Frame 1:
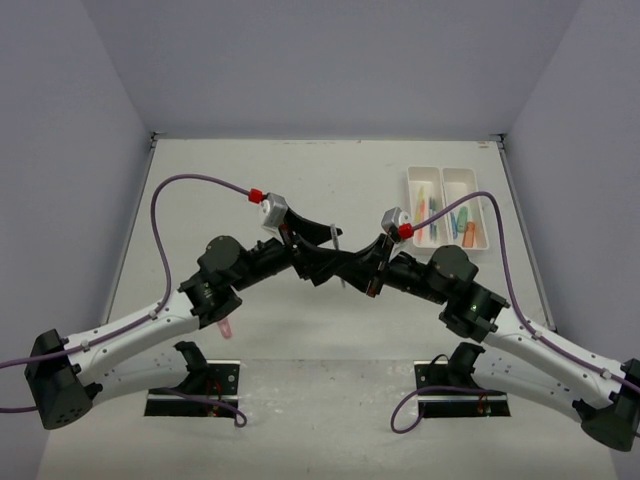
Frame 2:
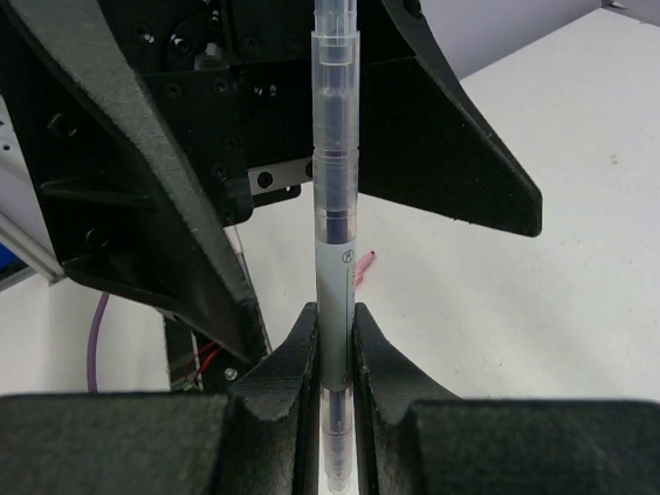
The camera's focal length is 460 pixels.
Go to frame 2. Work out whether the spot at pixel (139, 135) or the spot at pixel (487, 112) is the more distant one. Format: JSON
{"value": "spot at pixel (487, 112)"}
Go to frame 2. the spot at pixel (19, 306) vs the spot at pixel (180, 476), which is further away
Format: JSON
{"value": "spot at pixel (19, 306)"}
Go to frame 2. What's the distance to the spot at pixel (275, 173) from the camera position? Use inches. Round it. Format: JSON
{"value_in": 7}
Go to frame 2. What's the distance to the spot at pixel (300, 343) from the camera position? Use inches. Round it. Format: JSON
{"value_in": 4}
